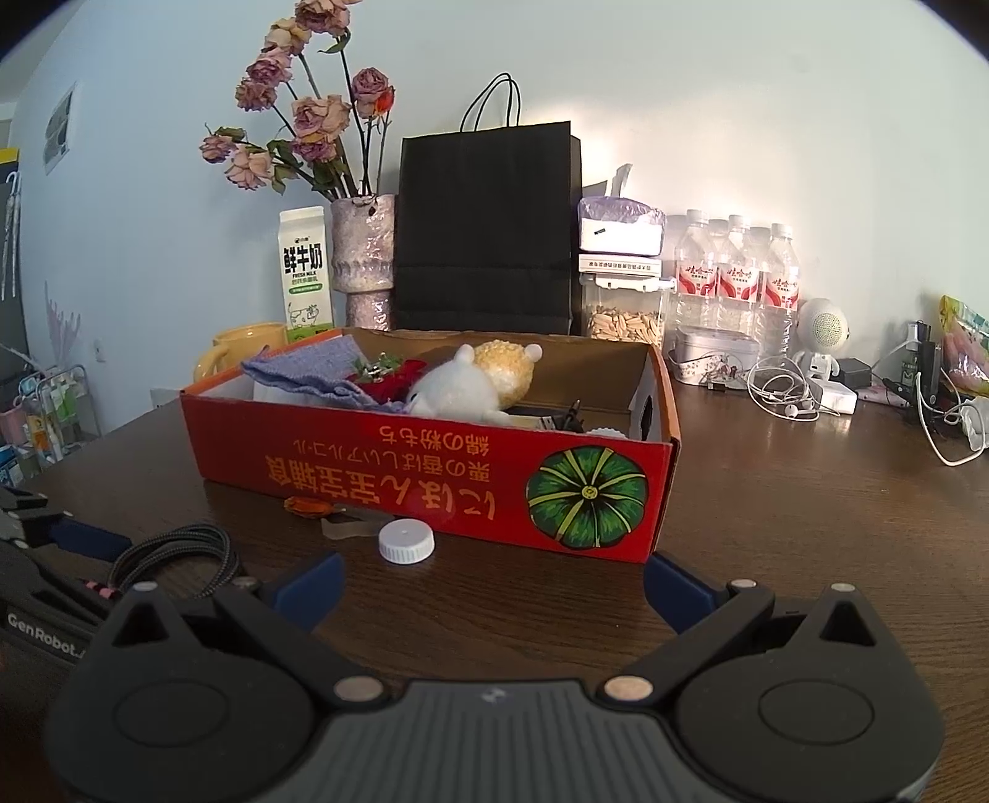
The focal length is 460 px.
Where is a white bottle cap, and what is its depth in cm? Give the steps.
Pixel: (407, 542)
Endpoints: (379, 541), (434, 541)
Size in the image = 434 − 379 = 55 px
Real size ≈ 2.9 cm
Depth = focal length × real size / size in the image = 460 × 2.9 / 55 = 24.3 cm
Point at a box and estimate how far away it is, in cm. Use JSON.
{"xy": [561, 491], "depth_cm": 22.1}
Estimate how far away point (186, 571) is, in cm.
21.3
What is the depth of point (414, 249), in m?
0.602
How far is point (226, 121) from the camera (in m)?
0.699
